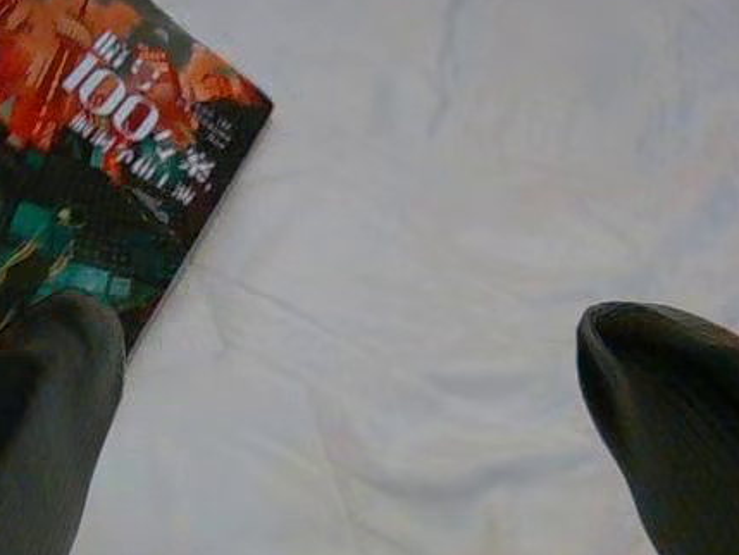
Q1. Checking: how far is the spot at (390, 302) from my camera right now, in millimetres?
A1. 323

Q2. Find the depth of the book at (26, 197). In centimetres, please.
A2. 26.6

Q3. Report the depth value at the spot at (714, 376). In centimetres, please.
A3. 7.7

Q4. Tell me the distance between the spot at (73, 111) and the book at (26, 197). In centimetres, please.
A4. 4.7

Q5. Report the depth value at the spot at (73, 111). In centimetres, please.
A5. 28.9

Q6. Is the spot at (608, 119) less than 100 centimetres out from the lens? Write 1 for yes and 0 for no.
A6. 1

